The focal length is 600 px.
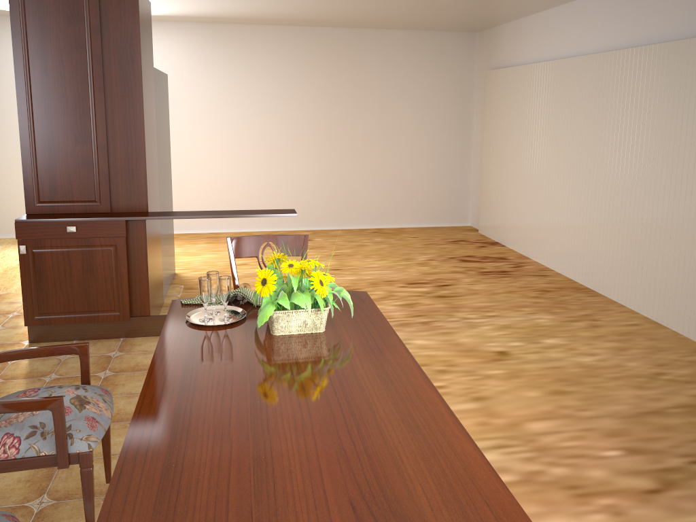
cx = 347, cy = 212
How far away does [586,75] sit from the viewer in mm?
5073

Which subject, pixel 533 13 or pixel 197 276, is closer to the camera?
pixel 197 276

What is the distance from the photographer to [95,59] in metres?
3.66

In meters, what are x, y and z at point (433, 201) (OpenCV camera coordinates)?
(1.11, -0.15, 7.77)

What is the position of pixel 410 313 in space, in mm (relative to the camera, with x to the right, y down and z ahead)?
(457, 740, 4411)

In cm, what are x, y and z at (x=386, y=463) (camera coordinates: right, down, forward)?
(8, 50, 120)

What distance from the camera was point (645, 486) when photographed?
238 cm

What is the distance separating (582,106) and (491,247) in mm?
1996

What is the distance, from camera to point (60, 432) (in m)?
1.63

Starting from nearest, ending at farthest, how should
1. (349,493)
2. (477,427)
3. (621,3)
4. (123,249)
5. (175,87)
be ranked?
1. (349,493)
2. (477,427)
3. (123,249)
4. (621,3)
5. (175,87)

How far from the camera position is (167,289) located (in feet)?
15.9

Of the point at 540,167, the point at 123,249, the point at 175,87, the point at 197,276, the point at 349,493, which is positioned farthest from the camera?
the point at 175,87

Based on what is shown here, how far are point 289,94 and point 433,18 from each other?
192 centimetres

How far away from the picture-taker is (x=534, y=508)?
225cm

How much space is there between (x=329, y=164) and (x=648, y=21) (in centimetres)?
397

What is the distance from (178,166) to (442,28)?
3547mm

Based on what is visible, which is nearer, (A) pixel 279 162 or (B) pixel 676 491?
(B) pixel 676 491

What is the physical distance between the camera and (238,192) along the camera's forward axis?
7299 millimetres

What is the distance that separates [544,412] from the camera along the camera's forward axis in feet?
9.73

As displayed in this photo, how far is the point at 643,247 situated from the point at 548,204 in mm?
1392

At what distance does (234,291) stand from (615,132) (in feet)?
12.1

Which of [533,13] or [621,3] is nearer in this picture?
[621,3]

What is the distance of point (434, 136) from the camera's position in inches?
300
